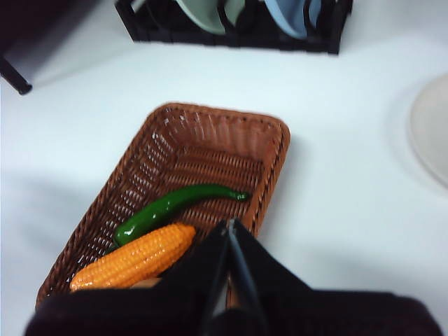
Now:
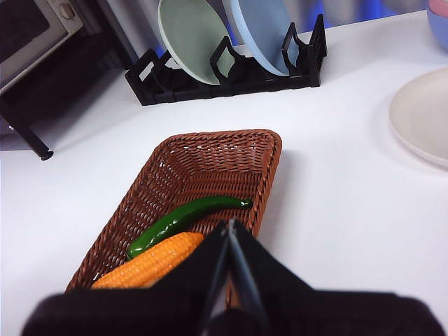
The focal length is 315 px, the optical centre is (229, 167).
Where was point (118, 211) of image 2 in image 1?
[105, 190]
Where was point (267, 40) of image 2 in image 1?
out of view
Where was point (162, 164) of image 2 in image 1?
[154, 135]
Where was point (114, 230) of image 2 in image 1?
[101, 210]
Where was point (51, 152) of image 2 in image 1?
[30, 86]
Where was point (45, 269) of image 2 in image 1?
[28, 229]
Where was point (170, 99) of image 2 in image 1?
[166, 39]
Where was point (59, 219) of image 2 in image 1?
[40, 172]
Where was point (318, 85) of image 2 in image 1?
[337, 52]
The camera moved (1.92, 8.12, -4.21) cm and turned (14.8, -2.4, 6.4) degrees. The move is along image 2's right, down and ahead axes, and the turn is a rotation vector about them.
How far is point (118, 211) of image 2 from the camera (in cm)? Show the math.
Same point in image 1: (105, 190)
Lens distortion: small
With the camera's turn undone = (105, 190) rotated by (-14.8, 2.4, -6.4) degrees = (121, 288)
Shift in y = 288 - 211 = 77 px
Pixels from centre = 288 - 167 = 121 px
Depth = (focal length * move down - pixels from centre * move ahead) / shift = (315 * 8.12 - 121 * (-4.21)) / 77 = (2557.8 - (-509.41)) / 77 = 3067.21 / 77 = 39.8 cm
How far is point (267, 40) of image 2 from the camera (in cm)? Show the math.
Same point in image 1: out of view, so can't triangulate
Depth ~ 57.4 cm
